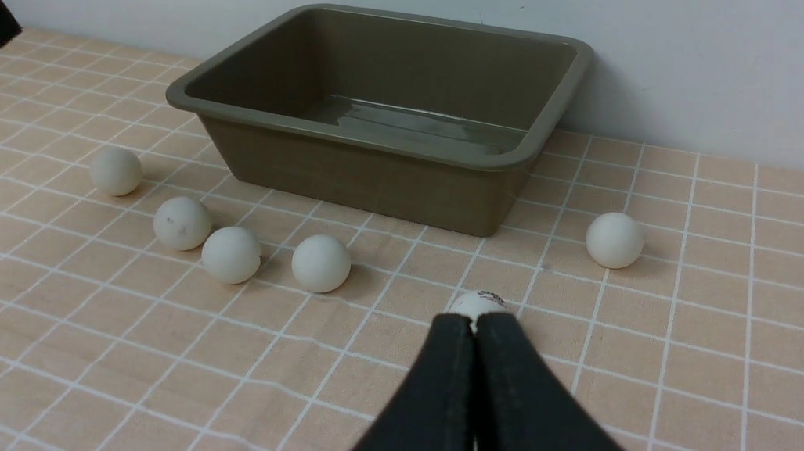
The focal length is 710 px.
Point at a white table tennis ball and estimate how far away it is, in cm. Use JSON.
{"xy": [614, 234], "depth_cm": 49.9}
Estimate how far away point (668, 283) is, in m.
0.505
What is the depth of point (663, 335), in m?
0.463
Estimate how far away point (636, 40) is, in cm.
62.0
